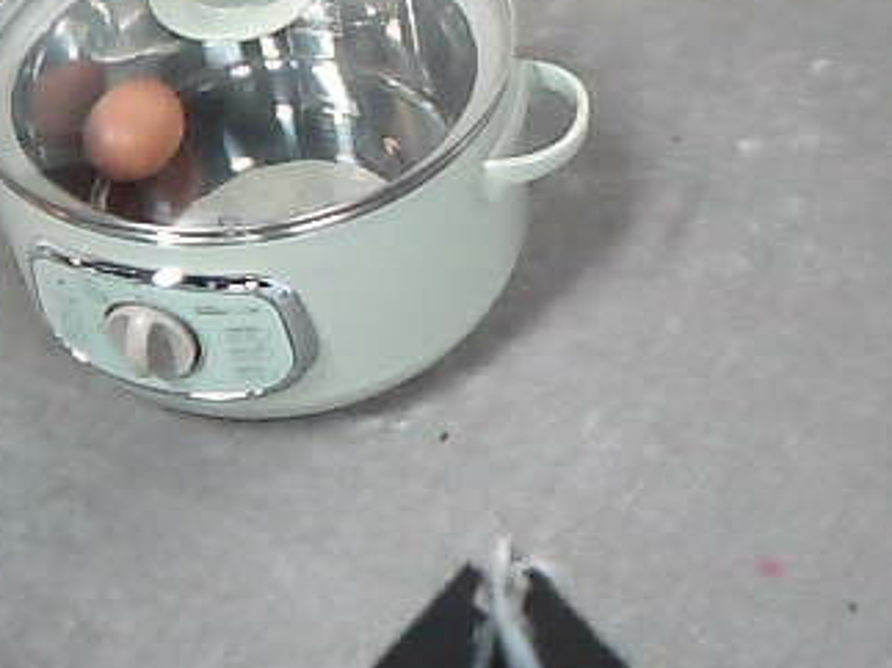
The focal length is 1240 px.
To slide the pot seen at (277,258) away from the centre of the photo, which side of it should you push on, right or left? right
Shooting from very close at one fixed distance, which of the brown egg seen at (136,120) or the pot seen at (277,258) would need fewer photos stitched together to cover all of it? the brown egg
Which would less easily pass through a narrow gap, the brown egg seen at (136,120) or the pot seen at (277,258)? the pot
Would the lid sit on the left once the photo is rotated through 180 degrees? no
